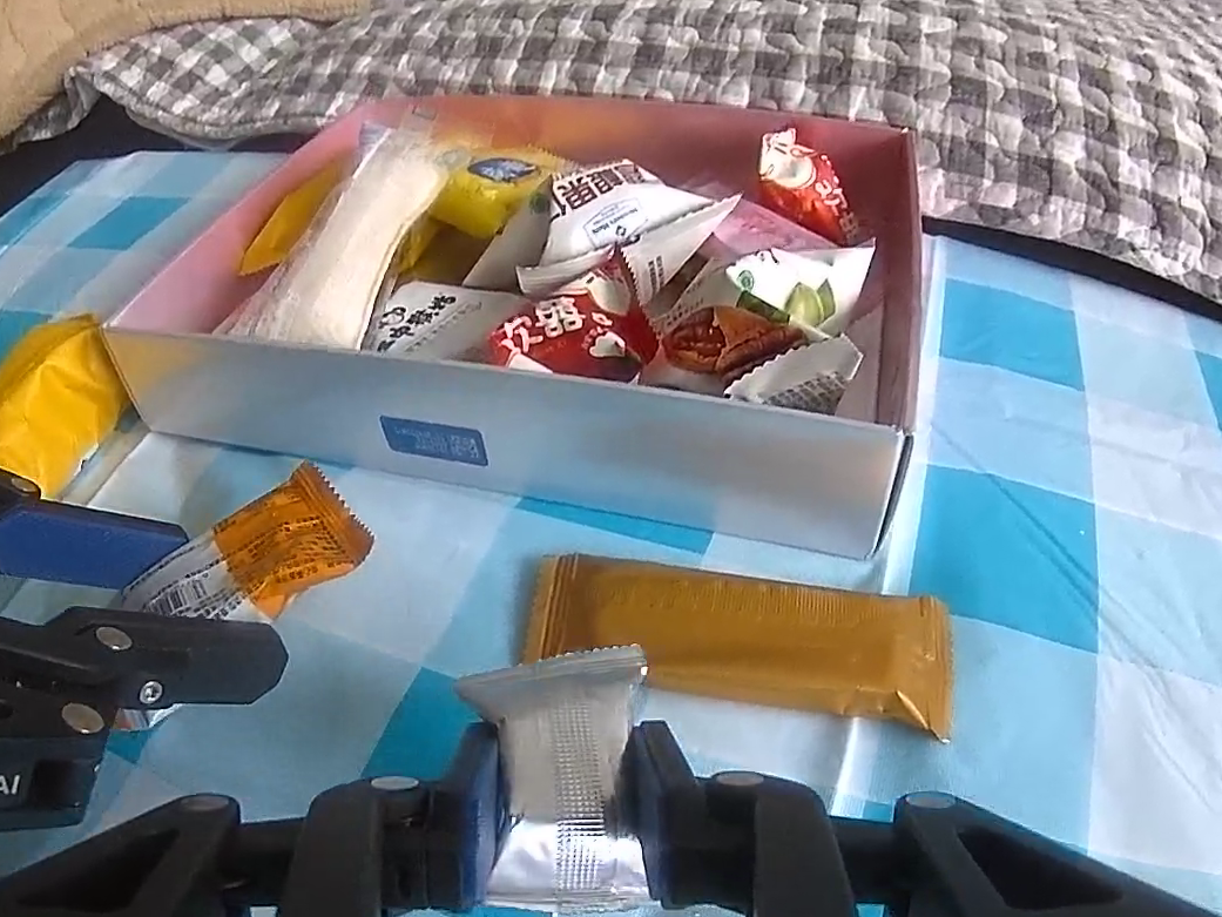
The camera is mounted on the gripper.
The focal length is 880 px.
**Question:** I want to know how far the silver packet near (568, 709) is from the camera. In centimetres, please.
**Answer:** 13.6

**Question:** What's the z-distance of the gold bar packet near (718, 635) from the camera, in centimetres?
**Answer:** 20.0

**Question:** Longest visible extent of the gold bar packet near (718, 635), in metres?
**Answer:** 0.106

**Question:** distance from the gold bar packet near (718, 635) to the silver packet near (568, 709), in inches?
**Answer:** 2.9

